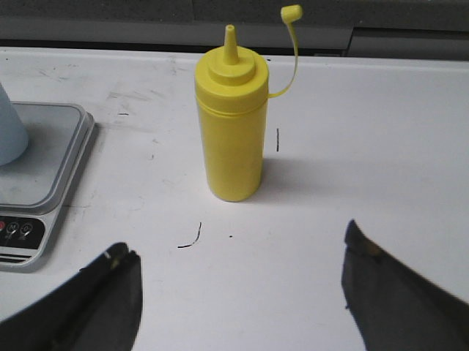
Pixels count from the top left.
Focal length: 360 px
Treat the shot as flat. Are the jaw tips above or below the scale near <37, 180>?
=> Below.
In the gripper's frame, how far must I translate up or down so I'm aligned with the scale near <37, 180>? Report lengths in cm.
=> Down 7.8 centimeters.
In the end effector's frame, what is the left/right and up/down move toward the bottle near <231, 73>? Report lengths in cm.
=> Left 0.5 centimeters and up 4.2 centimeters.
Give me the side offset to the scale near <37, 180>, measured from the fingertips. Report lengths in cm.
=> Left 21.1 centimeters.
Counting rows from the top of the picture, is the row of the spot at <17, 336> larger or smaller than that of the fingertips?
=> Larger.
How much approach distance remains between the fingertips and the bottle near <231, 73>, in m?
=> 0.182 meters.
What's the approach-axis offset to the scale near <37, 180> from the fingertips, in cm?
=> 25.6 centimeters.
